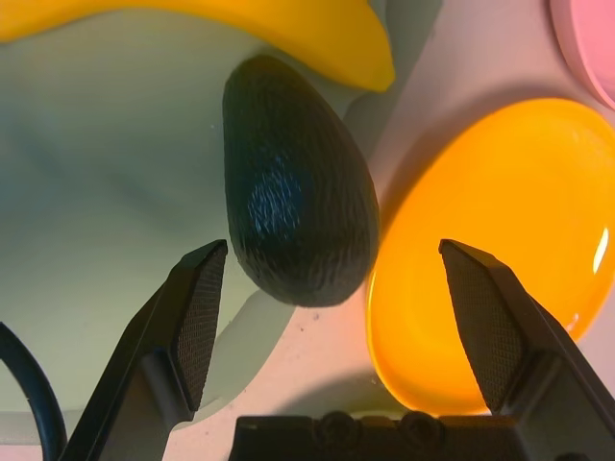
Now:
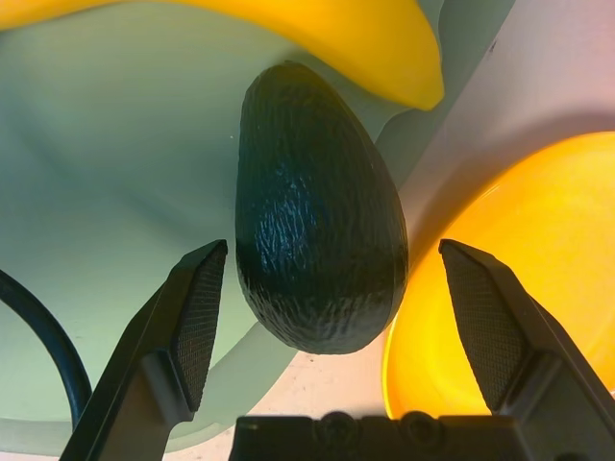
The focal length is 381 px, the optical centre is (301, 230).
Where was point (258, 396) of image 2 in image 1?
[257, 366]
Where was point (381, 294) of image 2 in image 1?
[360, 246]
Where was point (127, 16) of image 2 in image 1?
[112, 24]
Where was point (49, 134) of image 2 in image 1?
[48, 135]
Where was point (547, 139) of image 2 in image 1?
[488, 110]
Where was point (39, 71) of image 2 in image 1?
[36, 77]
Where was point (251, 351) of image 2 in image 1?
[247, 323]
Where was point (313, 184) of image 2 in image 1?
[292, 152]
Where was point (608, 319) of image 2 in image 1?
[559, 267]
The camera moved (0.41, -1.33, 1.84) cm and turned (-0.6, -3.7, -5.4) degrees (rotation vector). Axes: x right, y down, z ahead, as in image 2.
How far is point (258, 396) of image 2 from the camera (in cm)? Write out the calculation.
Same point in image 1: (257, 366)
Lens distortion: small
Corrected for the turn = (257, 366) rotated by (0.6, 3.7, 5.4) degrees = (270, 357)
Shift in y = 357 - 396 = -39 px
Pixels from centre = 357 - 230 = 127 px
Depth = (focal length · move down - pixels from centre · move ahead) / shift = (381 · (-1.33) - 127 · 1.84) / (-39) = (-506.73 - 233.68) / (-39) = -740.41 / (-39) = 19.0 cm
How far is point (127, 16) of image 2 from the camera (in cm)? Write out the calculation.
Same point in image 1: (112, 24)
Lens distortion: small
Corrected for the turn = (112, 24) rotated by (0.6, 3.7, 5.4) degrees = (160, 9)
Shift in x = 160 - 127 = 33 px
Pixels from centre = 160 - 301 = -141 px
Depth = (focal length · move right - pixels from centre · move ahead) / shift = (381 · 0.41 - (-141) · 1.84) / 33 = (156.21 - (-259.44)) / 33 = 415.65 / 33 = 12.6 cm
